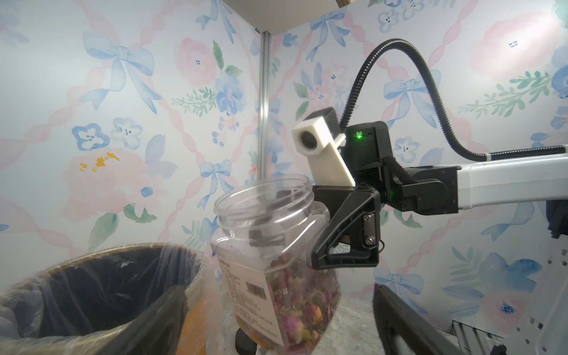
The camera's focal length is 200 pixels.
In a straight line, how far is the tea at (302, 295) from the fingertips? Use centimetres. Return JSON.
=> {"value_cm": 6.9}
